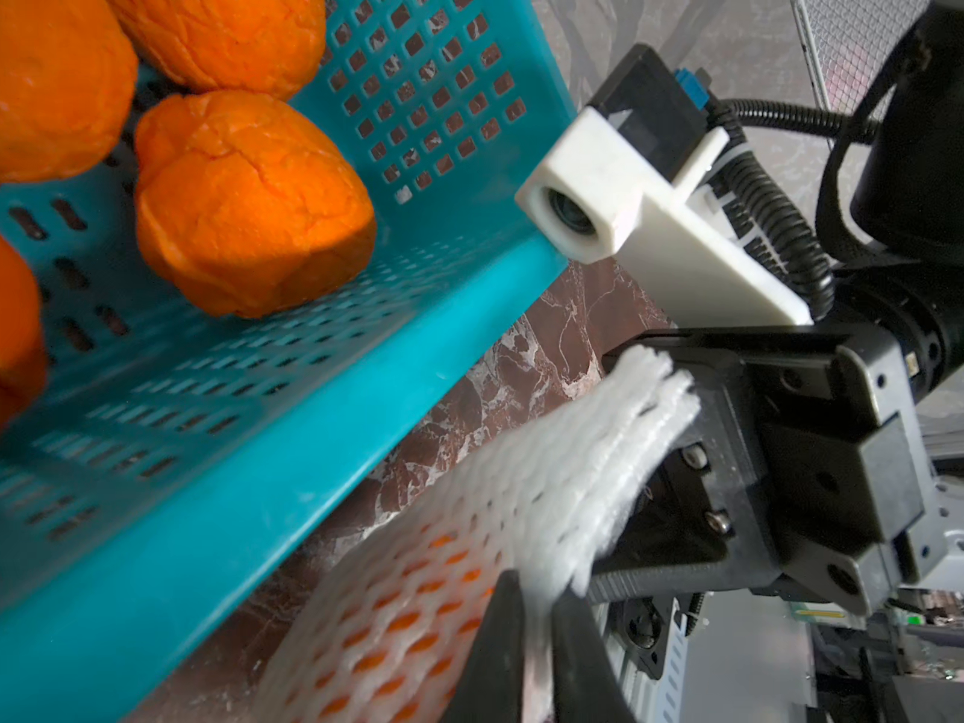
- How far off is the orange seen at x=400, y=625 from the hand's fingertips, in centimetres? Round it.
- 3 cm
